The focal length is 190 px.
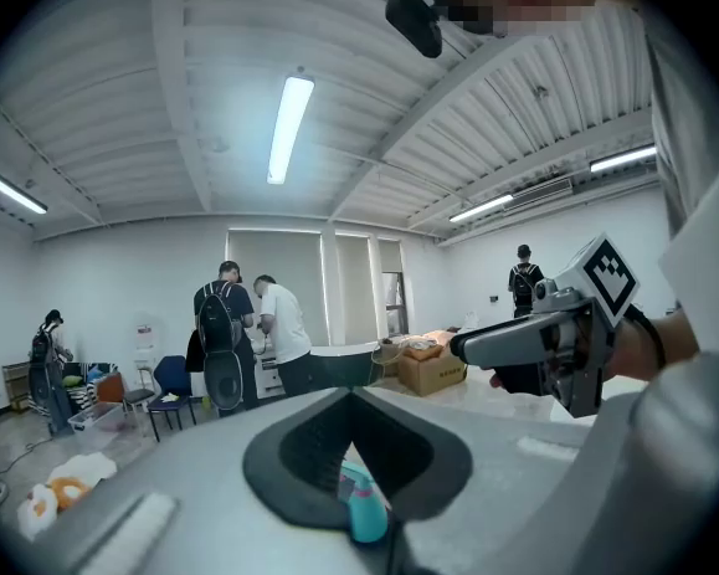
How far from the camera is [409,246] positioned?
408.1 cm

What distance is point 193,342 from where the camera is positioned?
1.054 meters

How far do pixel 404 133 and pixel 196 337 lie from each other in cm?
241.5

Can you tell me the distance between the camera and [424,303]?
4061mm

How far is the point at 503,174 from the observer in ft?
6.682

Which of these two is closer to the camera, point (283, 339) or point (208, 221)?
point (283, 339)

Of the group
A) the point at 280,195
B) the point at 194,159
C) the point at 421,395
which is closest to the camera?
the point at 194,159

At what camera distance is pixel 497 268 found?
350.0 cm

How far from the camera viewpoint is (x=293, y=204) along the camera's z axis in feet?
8.787

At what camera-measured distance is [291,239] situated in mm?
2975

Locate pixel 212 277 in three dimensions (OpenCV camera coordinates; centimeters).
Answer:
(-205.7, -15.6, 221.2)

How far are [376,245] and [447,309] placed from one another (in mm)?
2418

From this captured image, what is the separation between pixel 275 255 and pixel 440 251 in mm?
3837

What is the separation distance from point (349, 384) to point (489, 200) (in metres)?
3.346

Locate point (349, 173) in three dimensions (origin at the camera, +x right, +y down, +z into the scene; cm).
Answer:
(-11.3, -146.6, 219.7)

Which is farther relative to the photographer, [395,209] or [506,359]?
[395,209]

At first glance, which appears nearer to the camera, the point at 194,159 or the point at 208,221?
the point at 194,159

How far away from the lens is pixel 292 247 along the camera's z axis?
297.0 centimetres

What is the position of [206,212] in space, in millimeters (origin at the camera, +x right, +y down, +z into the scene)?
(-2113, -1069, 2065)

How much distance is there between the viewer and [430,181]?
7.136 ft

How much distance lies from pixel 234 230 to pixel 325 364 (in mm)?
2433

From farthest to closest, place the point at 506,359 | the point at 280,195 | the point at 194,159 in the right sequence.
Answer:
1. the point at 280,195
2. the point at 194,159
3. the point at 506,359

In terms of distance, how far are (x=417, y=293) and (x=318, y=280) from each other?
2.170 metres
